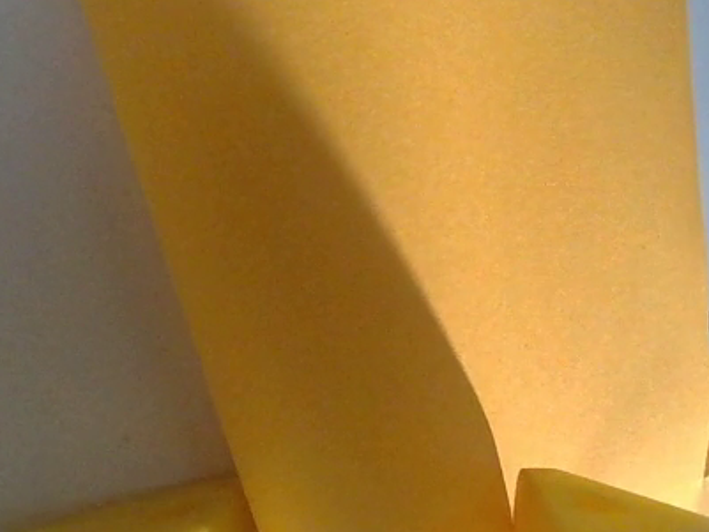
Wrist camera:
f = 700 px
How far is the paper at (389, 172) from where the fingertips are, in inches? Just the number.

1.7

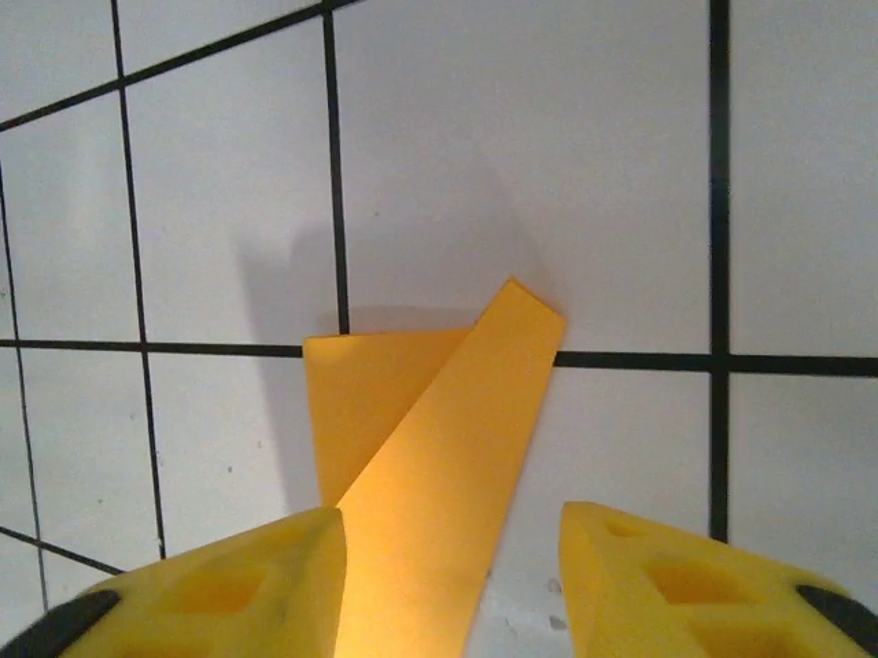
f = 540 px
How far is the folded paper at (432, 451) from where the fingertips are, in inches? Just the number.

2.1

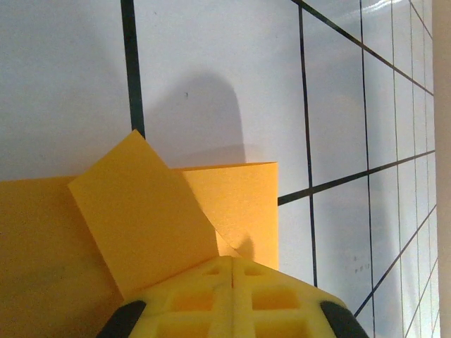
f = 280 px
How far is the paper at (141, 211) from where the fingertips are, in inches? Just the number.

1.6

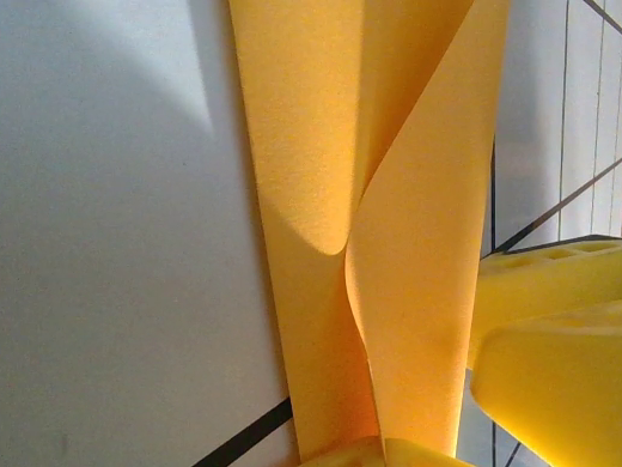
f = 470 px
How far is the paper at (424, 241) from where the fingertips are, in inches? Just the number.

1.7

